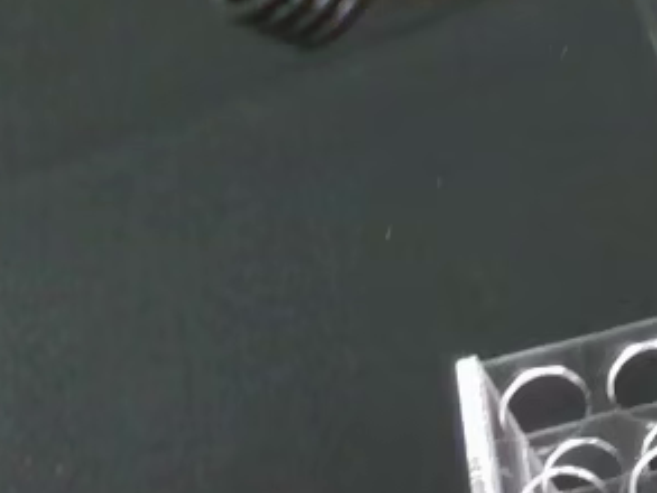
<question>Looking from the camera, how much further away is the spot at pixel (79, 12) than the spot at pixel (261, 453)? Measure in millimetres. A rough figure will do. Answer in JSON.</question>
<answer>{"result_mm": 156}</answer>
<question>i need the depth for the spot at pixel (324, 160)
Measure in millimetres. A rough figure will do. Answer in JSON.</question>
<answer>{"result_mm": 452}</answer>
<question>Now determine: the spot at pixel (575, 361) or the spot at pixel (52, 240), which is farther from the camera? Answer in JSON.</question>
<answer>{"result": "spot at pixel (52, 240)"}</answer>
